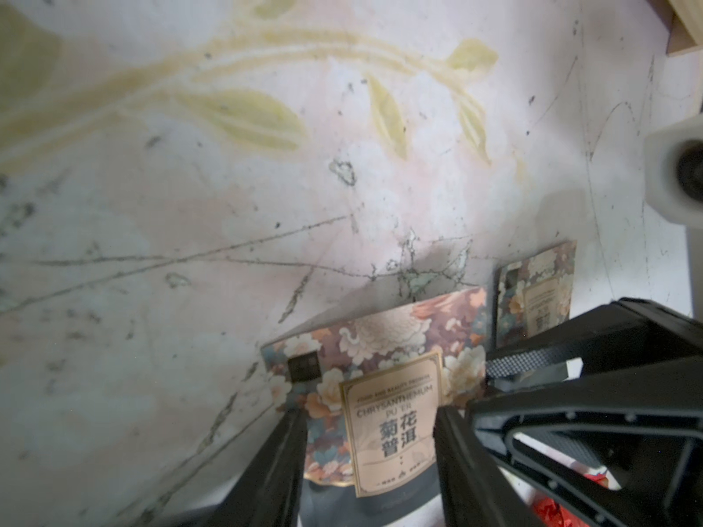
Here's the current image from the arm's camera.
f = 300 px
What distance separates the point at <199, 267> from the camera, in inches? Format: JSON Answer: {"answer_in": 3.1}
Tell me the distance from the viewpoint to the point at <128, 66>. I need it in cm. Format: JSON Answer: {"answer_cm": 6.4}
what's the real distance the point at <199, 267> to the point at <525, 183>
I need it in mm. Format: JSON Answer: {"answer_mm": 143}
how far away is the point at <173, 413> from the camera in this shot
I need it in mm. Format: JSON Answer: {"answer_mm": 81}
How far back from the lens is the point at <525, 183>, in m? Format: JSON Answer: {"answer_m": 0.139}
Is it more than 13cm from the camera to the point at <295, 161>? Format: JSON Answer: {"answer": false}
